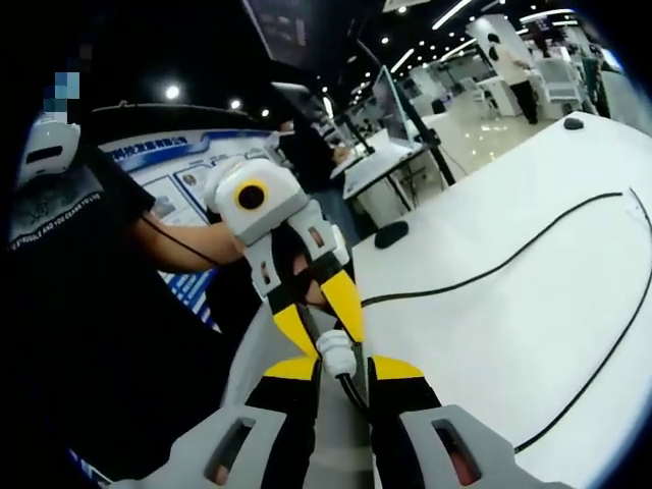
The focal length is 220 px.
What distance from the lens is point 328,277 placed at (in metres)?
0.17

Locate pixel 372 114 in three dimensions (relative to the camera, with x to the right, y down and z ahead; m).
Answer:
(0.935, -3.548, 4.637)

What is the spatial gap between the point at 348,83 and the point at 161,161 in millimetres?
4801

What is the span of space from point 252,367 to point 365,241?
0.46m

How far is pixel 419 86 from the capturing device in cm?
381.5

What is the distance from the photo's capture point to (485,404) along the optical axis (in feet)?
0.49

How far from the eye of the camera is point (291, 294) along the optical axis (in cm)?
16.6

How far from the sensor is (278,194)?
0.500ft

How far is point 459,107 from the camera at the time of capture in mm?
3505

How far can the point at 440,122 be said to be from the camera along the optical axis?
1.54 metres

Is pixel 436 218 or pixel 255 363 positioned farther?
pixel 436 218

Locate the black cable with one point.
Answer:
(352, 391)

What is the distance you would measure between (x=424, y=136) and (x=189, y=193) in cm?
191.8

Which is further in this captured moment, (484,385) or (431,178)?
(431,178)

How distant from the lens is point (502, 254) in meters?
0.28

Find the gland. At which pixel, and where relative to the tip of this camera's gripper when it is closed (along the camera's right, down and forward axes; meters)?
(336,352), offset (-0.003, -0.006, -0.014)

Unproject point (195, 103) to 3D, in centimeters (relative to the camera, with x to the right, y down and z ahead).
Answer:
(-173.7, -185.4, 174.3)

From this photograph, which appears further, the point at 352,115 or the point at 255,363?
the point at 352,115

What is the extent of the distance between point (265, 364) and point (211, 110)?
309.6cm
